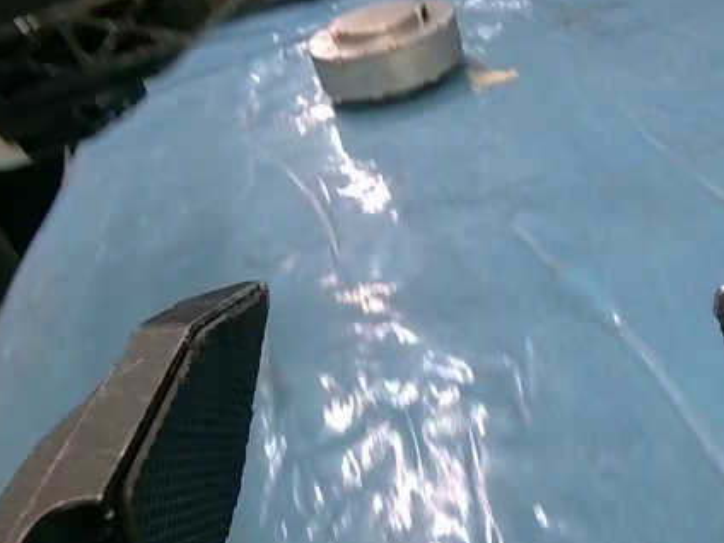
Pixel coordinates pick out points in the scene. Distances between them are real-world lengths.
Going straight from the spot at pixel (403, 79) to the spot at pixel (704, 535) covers 11.8 inches.
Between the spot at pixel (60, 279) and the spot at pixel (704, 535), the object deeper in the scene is the spot at pixel (60, 279).
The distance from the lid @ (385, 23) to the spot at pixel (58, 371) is 9.9 inches.
